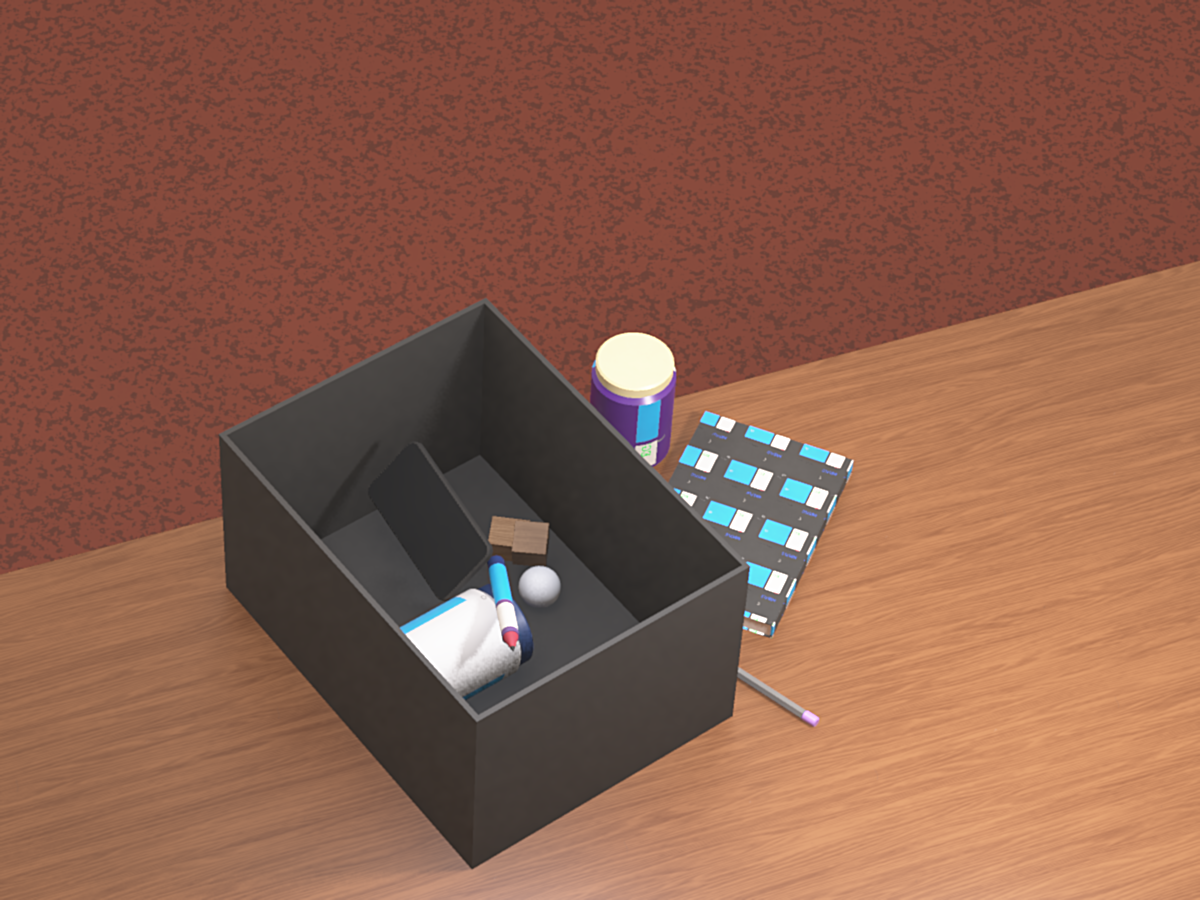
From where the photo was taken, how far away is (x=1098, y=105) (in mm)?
4982

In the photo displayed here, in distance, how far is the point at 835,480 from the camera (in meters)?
3.677

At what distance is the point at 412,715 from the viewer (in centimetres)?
333.0

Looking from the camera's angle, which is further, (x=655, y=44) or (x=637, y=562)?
(x=655, y=44)

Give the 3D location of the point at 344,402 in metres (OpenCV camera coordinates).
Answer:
(-0.238, -0.044, 3.499)

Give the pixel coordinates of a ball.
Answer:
(539, 587)

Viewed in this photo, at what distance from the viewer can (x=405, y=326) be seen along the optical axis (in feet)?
15.297

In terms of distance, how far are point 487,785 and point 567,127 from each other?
5.792 feet

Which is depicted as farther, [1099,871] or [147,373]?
[147,373]

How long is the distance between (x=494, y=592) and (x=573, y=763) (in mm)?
189

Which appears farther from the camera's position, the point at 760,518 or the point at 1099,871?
the point at 760,518

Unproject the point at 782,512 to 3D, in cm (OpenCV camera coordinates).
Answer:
(17.7, 6.1, 364.7)

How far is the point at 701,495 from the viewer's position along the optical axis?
3.657 m

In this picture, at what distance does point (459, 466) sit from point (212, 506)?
2.732 ft

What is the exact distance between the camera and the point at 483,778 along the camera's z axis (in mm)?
3284

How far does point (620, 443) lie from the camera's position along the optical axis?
11.265 ft

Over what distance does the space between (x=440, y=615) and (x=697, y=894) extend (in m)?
0.350

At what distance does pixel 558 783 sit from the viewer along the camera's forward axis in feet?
11.077

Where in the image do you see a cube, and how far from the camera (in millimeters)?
[530, 543], 3544 millimeters
